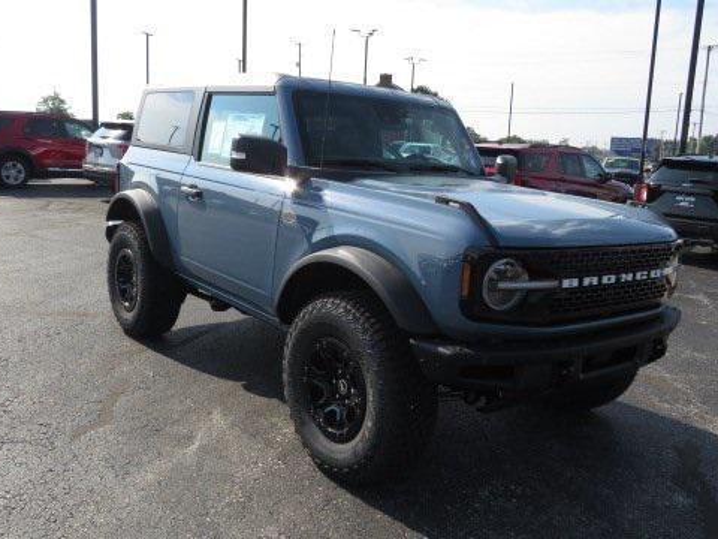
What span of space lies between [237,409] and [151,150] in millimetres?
2207

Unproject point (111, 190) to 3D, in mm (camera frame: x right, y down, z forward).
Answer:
(-6144, -1949, 17778)

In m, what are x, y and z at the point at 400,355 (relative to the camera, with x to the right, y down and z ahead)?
(0.18, 0.37, 3.11)

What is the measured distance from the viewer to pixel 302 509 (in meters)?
3.16

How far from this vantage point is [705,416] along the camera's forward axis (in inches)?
180

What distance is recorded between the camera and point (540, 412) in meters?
4.49

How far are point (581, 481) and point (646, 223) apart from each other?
1.34 metres

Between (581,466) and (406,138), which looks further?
(406,138)

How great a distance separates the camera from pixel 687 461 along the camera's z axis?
12.7 ft

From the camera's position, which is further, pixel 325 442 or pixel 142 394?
pixel 142 394

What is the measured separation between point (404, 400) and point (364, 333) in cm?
34

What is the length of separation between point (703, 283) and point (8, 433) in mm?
8624

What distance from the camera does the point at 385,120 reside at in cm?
437

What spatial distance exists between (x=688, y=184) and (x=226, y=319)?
24.9 feet

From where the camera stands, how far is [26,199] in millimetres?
14819

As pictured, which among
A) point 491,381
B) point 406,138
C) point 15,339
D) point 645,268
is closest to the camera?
point 491,381

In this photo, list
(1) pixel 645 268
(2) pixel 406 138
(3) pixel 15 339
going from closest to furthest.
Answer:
(1) pixel 645 268, (2) pixel 406 138, (3) pixel 15 339

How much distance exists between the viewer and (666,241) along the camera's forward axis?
359 cm

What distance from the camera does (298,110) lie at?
13.5 feet

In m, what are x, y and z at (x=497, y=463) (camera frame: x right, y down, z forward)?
(0.72, 1.01, 3.72)

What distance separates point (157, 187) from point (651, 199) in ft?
27.4

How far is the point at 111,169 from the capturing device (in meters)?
14.7

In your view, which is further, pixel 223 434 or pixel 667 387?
pixel 667 387
